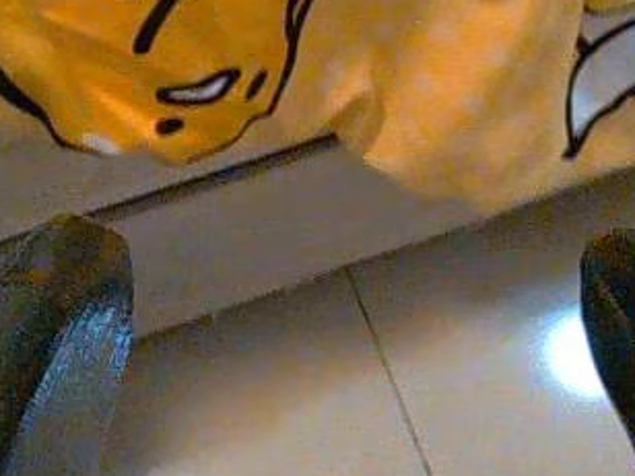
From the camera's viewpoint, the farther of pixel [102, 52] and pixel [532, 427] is pixel [532, 427].
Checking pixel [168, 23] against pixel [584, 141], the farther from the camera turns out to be pixel [584, 141].
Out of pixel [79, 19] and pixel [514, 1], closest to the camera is pixel [79, 19].
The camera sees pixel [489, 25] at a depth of 33.6 centimetres.
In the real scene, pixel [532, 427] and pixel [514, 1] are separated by 47.0 centimetres, point to point.
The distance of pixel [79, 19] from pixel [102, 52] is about 1.8 centimetres.
